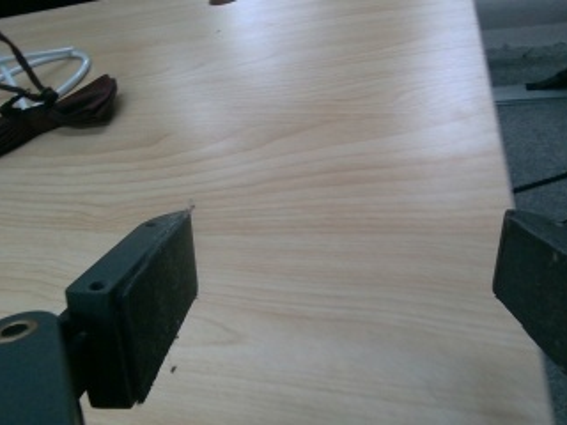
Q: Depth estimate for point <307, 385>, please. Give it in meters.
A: 0.128 m
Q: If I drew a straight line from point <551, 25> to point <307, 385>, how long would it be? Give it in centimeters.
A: 187.4 cm
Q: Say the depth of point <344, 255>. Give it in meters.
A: 0.158 m
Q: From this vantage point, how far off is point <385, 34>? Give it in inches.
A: 10.9 in
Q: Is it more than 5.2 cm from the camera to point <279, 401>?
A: Yes
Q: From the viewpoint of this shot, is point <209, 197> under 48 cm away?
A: Yes
